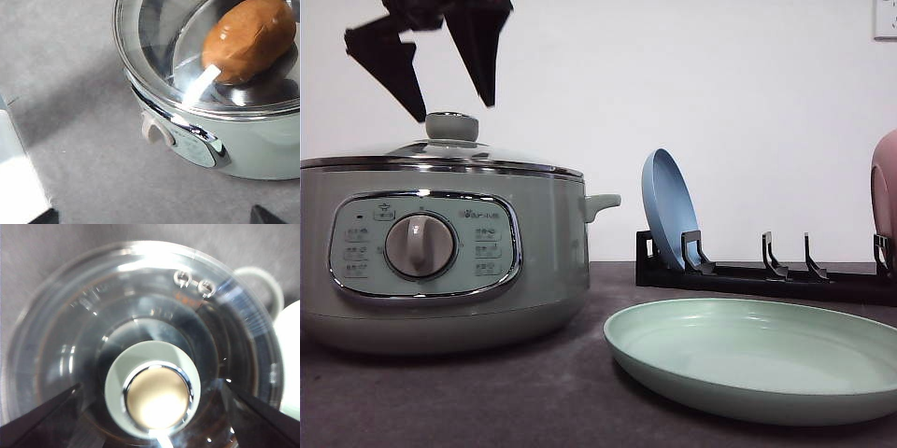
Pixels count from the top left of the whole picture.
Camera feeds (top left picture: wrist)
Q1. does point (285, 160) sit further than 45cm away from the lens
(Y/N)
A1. N

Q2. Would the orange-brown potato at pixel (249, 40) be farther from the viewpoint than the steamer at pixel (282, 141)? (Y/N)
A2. Y

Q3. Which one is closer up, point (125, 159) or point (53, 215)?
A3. point (53, 215)

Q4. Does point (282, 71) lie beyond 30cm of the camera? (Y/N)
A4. Y

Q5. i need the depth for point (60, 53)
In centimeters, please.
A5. 56.6cm

